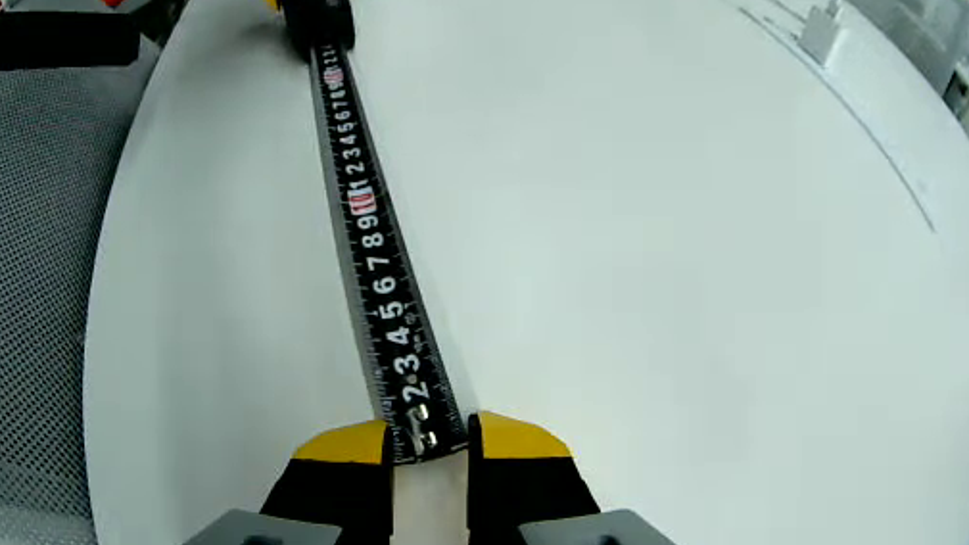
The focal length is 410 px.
Operator: Teleop here, how wide is the tape measure @ (x=409, y=380) so I can set the jaws, in cm?
Robot: 2.7 centimeters
Operator: What's the distance to the tape measure @ (x=409, y=380) from the camera position, in cm?
Robot: 12.5 centimeters
